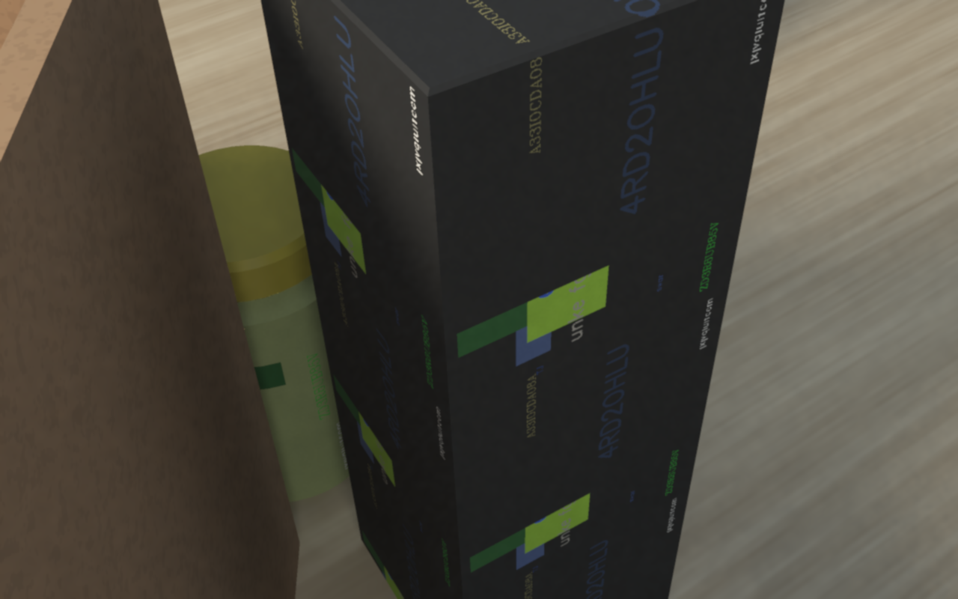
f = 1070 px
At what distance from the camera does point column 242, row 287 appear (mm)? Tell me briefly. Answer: About 288 mm from the camera.
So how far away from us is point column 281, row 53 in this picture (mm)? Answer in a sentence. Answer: The depth is 214 mm.
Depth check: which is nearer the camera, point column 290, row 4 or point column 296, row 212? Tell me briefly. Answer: Going with point column 290, row 4.
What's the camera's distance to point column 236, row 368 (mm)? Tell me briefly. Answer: Roughly 266 mm.
